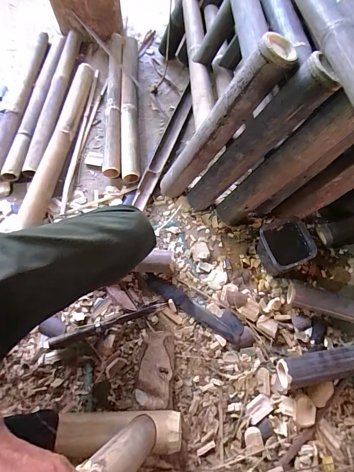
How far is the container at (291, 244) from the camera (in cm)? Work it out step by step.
Endpoints: (258, 257), (309, 232)
Physical size: about 14.3 cm
Apparent size = sqrt((309 - 258)^2 + (257 - 232)^2) = 57 px
Focal length: about 300 px
Distance = focal length * physical size / apparent size = 300 * 14.3 / 57 = 75.3 cm
